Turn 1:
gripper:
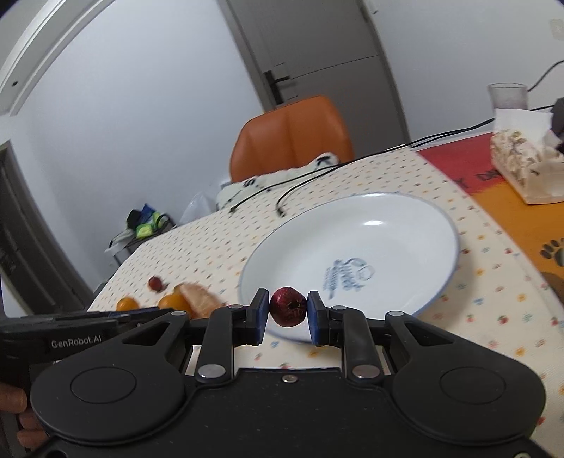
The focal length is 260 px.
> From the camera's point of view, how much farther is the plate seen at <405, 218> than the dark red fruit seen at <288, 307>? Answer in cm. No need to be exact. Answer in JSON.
{"result_cm": 13}
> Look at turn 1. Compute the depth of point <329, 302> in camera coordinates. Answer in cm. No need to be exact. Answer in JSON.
{"result_cm": 24}
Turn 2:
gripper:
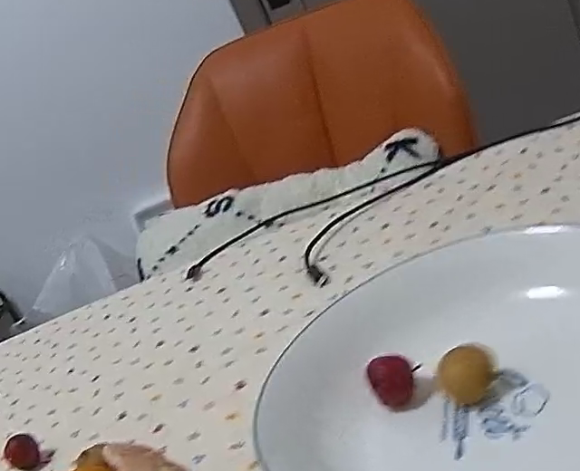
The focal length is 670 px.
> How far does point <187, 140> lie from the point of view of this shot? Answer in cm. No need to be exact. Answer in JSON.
{"result_cm": 103}
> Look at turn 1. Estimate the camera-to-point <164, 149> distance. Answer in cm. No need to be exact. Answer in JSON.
{"result_cm": 172}
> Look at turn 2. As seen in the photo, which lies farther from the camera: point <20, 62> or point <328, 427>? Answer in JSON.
{"result": "point <20, 62>"}
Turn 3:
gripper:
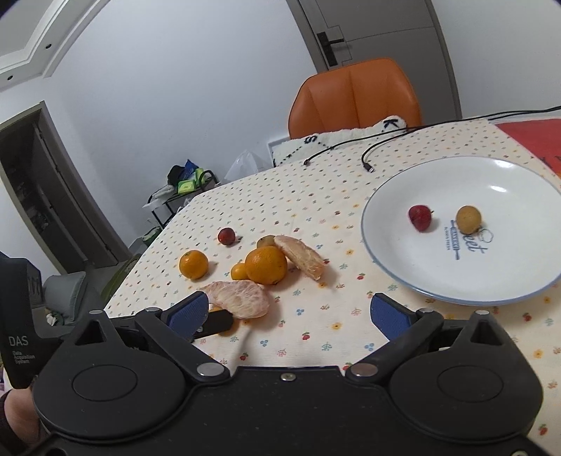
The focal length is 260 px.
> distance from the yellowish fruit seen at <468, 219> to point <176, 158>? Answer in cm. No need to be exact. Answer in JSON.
{"result_cm": 217}
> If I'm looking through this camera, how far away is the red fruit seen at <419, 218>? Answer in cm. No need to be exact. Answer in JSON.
{"result_cm": 23}
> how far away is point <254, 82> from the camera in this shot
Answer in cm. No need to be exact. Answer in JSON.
{"result_cm": 155}
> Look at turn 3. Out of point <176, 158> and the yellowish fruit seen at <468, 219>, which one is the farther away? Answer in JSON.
{"result": "point <176, 158>"}
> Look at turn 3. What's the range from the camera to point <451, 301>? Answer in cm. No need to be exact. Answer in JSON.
{"result_cm": 14}
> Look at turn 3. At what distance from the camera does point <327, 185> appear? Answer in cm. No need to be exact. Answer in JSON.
{"result_cm": 41}
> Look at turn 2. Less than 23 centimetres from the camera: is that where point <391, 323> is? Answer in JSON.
{"result": false}
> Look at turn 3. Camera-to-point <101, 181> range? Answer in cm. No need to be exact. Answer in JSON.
{"result_cm": 223}
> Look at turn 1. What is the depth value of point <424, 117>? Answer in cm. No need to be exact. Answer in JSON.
{"result_cm": 127}
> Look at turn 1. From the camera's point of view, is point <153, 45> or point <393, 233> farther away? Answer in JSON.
{"result": "point <153, 45>"}
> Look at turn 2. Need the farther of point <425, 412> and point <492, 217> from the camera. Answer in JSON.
{"result": "point <492, 217>"}
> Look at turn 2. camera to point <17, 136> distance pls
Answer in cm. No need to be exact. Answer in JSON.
{"result_cm": 186}
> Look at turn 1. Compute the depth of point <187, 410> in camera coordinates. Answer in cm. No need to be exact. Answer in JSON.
{"result_cm": 4}
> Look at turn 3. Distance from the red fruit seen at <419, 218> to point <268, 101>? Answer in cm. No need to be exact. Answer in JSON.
{"result_cm": 166}
